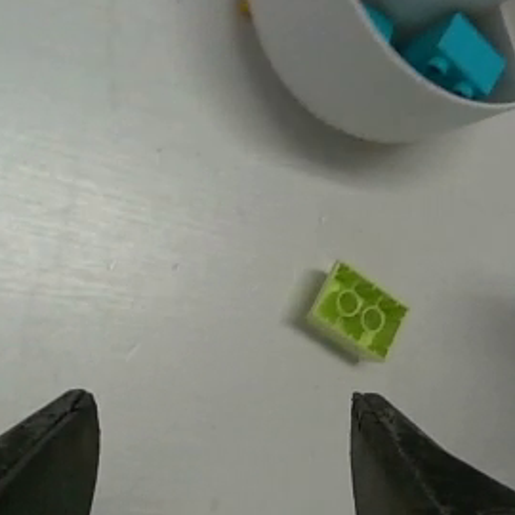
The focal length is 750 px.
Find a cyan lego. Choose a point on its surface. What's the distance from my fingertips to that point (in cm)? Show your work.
Where the fingertips would meet: at (222, 408), depth ≈ 14.9 cm
Cyan lego: at (451, 54), depth ≈ 30.6 cm
Forward = object depth - fingertip depth = 30.6 - 14.9 = 15.7 cm
Right of the fingertips ≈ 8.8 cm
Down from the fingertips ≈ -12.7 cm
Total distance = sqrt(forward^2 + right^2 + down^2) = sqrt(15.7^2 + 8.8^2 + (-12.7)^2) = 22.0 cm
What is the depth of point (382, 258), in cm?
39.8
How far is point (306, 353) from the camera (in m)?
0.378
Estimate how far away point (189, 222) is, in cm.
35.2
